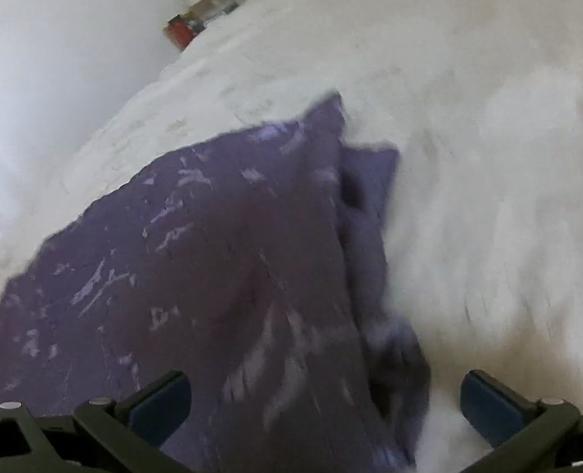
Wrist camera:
Of the spot at pixel 370,44 and the spot at pixel 508,143, which sits deeper in the scene? -> the spot at pixel 370,44
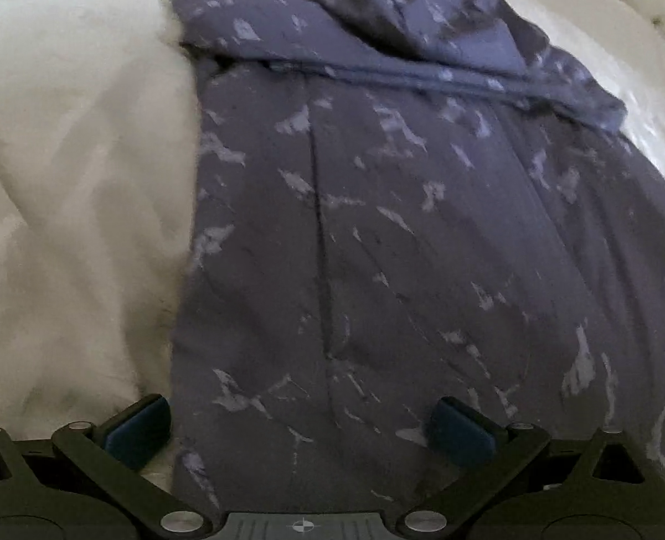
Of the spot at pixel 400,375 and the spot at pixel 104,126, which sits deeper in the scene? -> the spot at pixel 104,126
